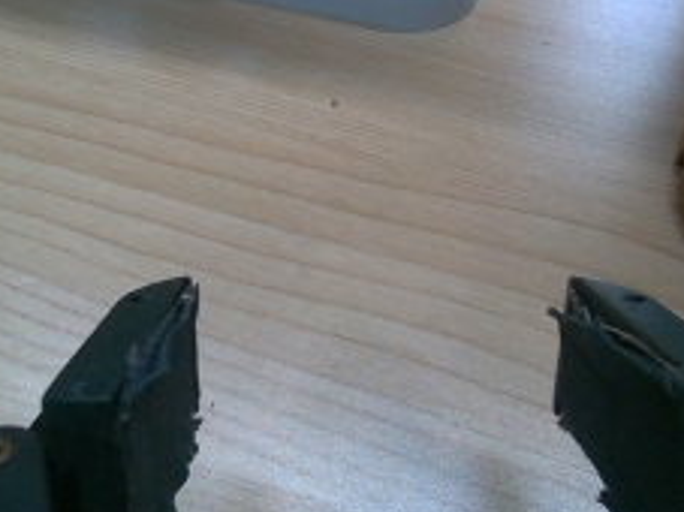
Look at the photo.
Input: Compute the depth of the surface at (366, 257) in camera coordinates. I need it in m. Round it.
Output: 0.16 m
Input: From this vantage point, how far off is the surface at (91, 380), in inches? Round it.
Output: 3 in
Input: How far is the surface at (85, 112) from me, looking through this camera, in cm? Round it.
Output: 19 cm
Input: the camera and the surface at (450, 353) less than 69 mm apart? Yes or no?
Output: no
